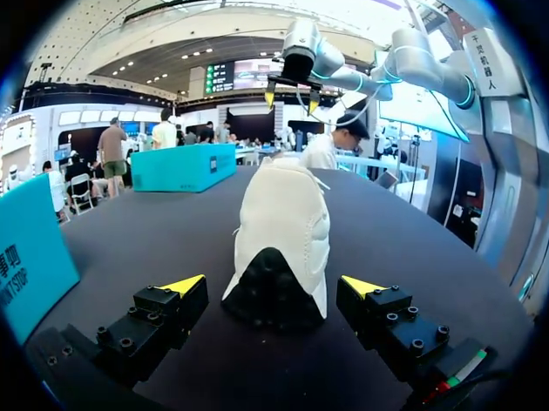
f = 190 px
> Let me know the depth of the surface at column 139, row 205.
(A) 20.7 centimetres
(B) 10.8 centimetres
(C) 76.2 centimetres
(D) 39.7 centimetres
D
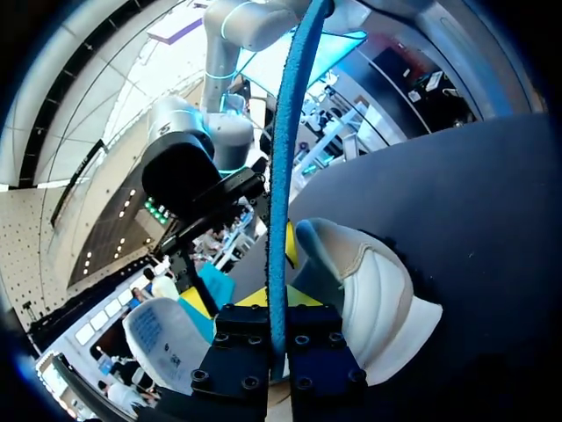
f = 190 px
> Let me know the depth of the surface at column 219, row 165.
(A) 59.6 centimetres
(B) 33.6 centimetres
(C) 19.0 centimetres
B
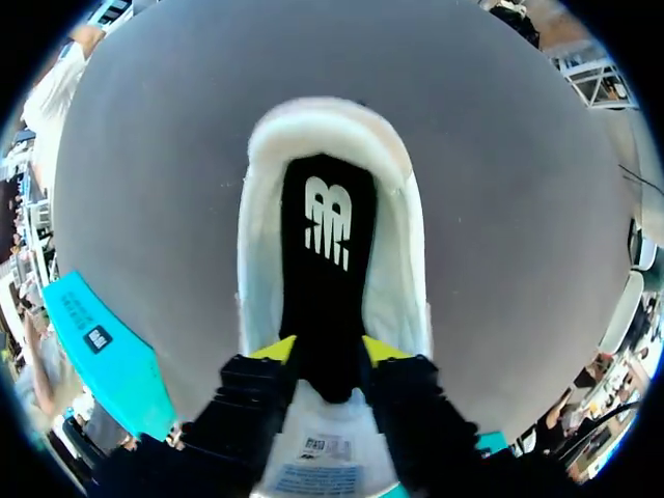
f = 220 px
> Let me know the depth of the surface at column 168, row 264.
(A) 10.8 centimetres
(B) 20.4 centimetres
B
